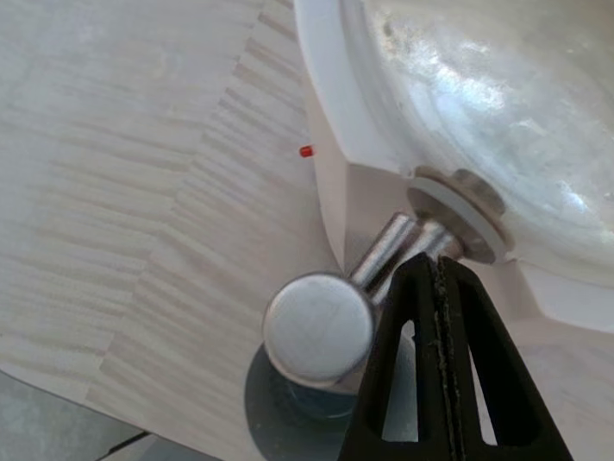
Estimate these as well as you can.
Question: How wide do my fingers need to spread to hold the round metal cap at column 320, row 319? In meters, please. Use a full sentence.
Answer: Width-wise, the round metal cap at column 320, row 319 comes in at 0.02 m.

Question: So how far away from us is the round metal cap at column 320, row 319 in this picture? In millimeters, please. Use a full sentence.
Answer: The distance between the lens and the round metal cap at column 320, row 319 is 108 mm.

